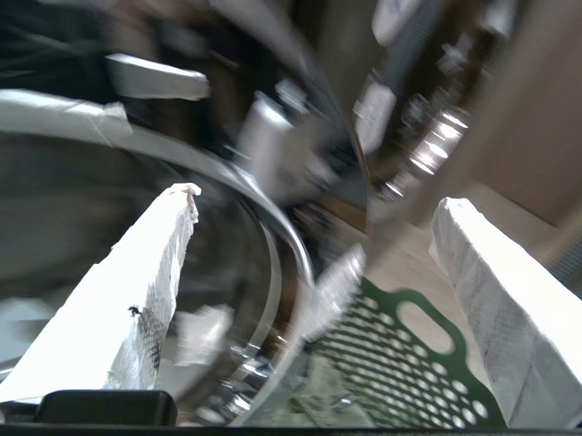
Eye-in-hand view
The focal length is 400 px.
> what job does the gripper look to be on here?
Unclear, possibly sorting or picking up items
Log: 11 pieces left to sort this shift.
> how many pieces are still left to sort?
There are 11 pieces left to sort.
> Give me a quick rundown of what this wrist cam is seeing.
Two gripper fingers wrapped in white material frame a blurry, cluttered view. A large round rim with a see-through or reflective surface fills the left side, and a green perforated basket with a handle hole sits at lower right. Shiny bits and pale scraps show up around them, but most are too blurred to identify.
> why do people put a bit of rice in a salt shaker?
The rice soaks up moisture so the salt doesn't clump.
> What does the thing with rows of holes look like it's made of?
It looks like plastic.
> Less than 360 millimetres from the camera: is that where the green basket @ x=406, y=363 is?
no
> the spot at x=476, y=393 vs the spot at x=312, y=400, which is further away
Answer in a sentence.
I'd go with the spot at x=312, y=400.
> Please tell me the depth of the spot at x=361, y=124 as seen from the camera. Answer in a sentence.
It's roughly 526 millimetres from the lens.
